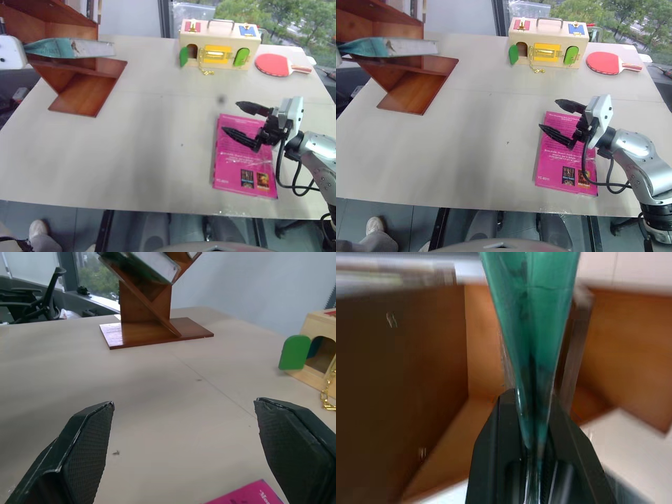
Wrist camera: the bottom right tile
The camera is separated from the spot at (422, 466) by 218 mm.
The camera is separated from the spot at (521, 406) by 68 mm.
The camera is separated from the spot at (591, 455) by 63 mm.
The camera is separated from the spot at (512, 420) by 68 mm.
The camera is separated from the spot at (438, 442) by 247 mm.
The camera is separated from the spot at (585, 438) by 66 mm.
